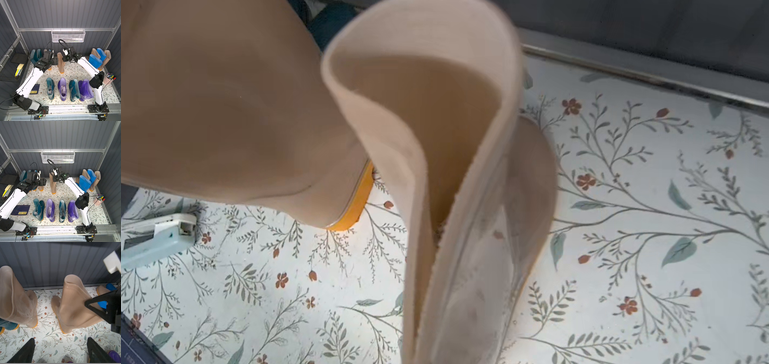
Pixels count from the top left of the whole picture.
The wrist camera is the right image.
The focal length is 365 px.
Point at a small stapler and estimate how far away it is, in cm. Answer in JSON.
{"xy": [157, 236], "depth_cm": 44.3}
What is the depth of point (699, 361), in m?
0.28
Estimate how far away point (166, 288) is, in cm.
45.0
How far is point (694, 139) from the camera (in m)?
0.33
